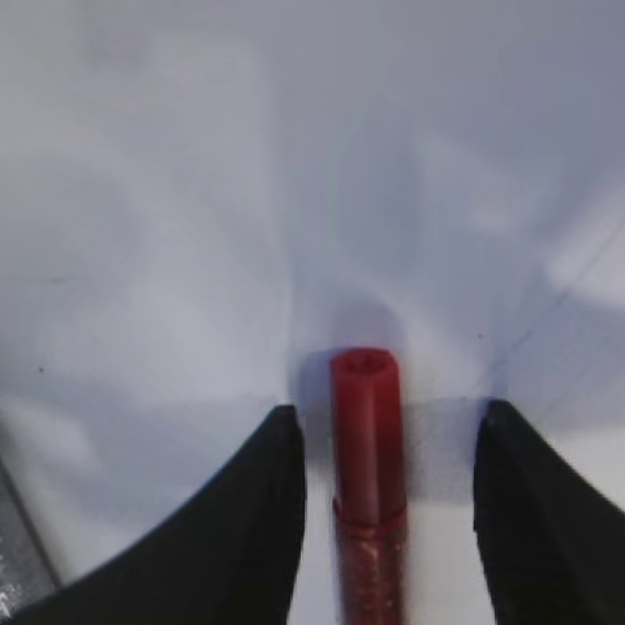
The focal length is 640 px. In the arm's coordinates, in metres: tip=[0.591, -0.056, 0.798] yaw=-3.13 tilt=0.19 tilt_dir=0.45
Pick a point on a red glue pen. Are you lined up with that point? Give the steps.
Red glue pen: at (370, 501)
Going straight down, the gripper lands at: (385, 421)
Gap right in the image: about -0.001 m
Gap up in the image: about -0.007 m
Image right, in the arm's axes = (cos(yaw), sin(yaw)) = (cos(-3.13), sin(-3.13)) = (-1.000, -0.012)
Image up, in the arm's axes = (-sin(yaw), cos(yaw)) = (0.012, -1.000)
Move = gap right * image right + gap up * image up = -0.001 * (-1.000, -0.012) + (-0.007) * (0.012, -1.000) = (0.001, 0.007) m
Target = tip + move = (0.591, -0.056) + (0.001, 0.007) = (0.592, -0.049) m
Distance to move = sqrt(0.001^2 + 0.007^2) = 0.007 m
Lined up (within 0.02 m)? 0.007 < 0.02, so yes
